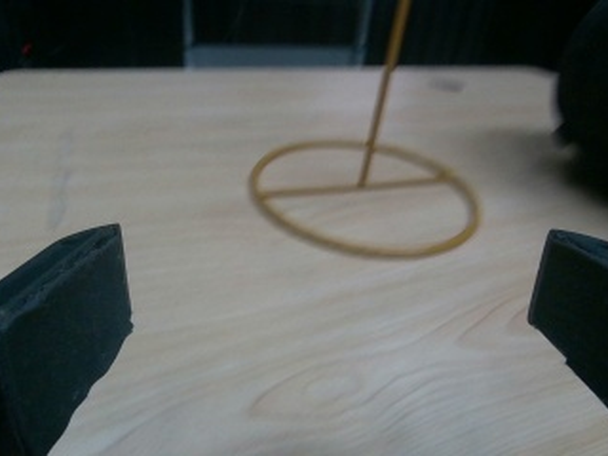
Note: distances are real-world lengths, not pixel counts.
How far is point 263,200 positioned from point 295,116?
18.4cm

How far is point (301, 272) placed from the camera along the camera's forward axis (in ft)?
0.71

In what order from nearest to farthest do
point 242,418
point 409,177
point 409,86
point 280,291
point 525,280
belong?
point 242,418 → point 280,291 → point 525,280 → point 409,177 → point 409,86

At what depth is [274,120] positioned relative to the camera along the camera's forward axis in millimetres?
403

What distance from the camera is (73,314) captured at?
0.07m

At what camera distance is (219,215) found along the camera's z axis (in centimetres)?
25.2

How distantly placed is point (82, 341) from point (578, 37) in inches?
14.60

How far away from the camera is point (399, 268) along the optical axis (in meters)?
0.23

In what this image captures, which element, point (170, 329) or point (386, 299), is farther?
point (386, 299)

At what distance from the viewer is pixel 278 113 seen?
0.42m

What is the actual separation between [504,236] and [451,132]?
189 millimetres

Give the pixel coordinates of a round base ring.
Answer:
[363,200]

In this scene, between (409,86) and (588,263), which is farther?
(409,86)

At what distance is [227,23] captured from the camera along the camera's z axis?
1.81 meters

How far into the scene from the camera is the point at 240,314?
0.613ft

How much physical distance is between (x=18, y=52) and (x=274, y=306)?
1.47 meters

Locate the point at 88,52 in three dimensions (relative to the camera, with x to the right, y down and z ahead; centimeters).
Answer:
(-88.8, -72.3, 165.9)

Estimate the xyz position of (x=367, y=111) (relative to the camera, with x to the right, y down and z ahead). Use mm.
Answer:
(70, -129, 457)
